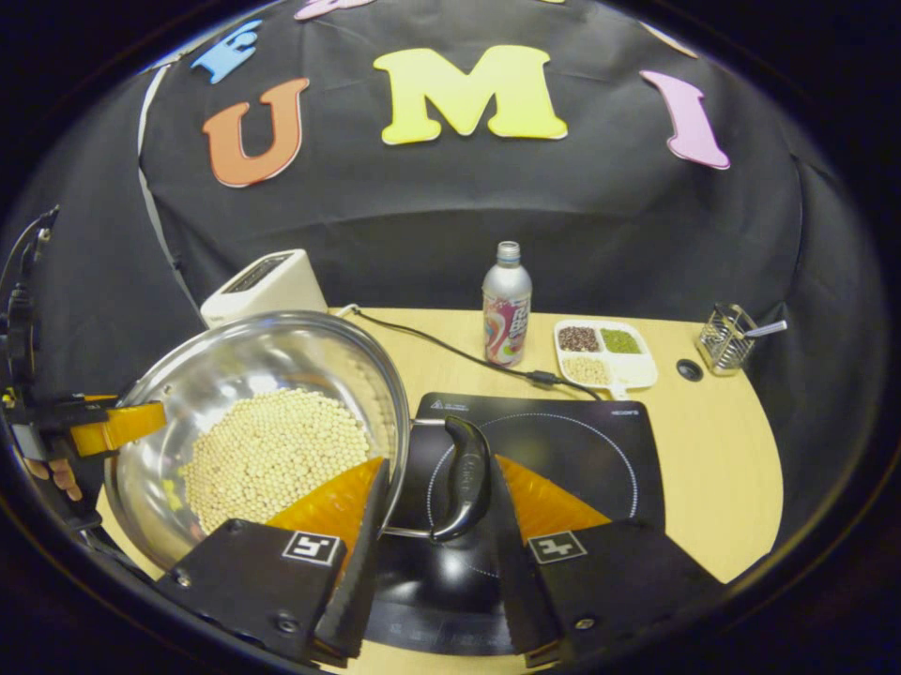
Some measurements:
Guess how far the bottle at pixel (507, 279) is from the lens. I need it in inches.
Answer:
Approx. 14.2 inches
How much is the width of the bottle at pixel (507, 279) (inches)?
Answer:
Approx. 2.4 inches
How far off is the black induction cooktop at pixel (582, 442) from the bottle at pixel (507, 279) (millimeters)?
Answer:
Approx. 233 millimeters
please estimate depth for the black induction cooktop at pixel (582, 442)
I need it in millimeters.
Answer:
Approx. 267 millimeters
